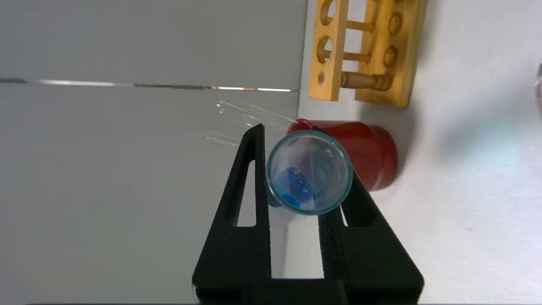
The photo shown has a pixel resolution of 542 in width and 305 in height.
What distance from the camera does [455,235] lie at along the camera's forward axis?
24.3cm

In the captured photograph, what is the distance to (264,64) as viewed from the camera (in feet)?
1.45

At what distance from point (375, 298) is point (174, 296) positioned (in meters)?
0.51

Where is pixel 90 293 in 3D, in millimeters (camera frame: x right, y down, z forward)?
(-274, 213, 441)

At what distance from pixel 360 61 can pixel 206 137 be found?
24.1 cm

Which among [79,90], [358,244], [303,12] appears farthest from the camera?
[303,12]

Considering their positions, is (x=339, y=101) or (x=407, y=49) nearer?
(x=407, y=49)

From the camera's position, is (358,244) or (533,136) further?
(533,136)

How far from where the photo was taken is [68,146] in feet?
1.24

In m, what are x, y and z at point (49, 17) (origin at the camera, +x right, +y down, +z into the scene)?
(-0.259, -0.157, 0.332)

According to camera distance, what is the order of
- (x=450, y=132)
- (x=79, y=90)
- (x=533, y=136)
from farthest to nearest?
(x=79, y=90) > (x=450, y=132) > (x=533, y=136)

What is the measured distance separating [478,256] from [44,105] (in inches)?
18.70

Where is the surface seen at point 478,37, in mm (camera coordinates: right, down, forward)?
(152, -84, 218)

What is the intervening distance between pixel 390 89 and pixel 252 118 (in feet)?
0.75

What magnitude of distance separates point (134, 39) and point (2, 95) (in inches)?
6.51

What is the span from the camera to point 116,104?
38.4cm

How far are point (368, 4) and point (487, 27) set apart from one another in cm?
11.9

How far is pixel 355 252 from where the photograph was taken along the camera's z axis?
76 millimetres

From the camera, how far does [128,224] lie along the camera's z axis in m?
0.44

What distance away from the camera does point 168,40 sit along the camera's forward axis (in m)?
0.39

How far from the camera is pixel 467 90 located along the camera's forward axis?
22.8cm

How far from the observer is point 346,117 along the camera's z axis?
36.7 centimetres

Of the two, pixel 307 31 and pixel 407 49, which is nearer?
pixel 407 49
